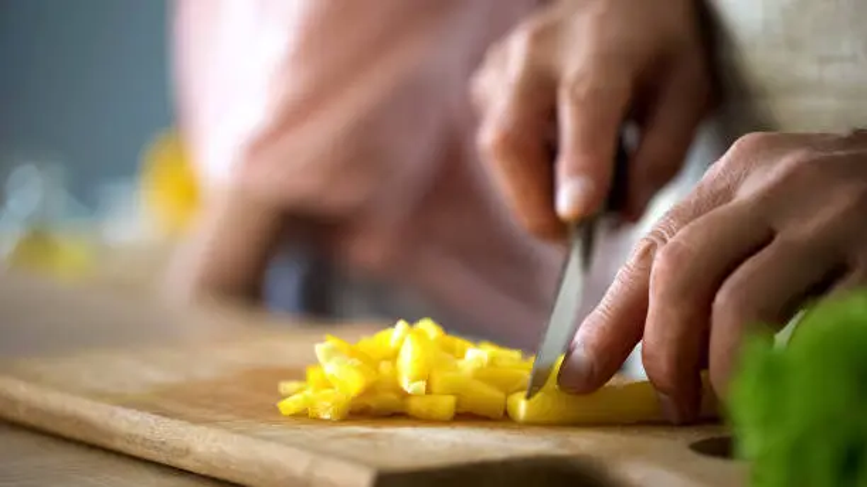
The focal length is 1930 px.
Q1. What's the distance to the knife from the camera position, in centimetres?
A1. about 76.0 cm

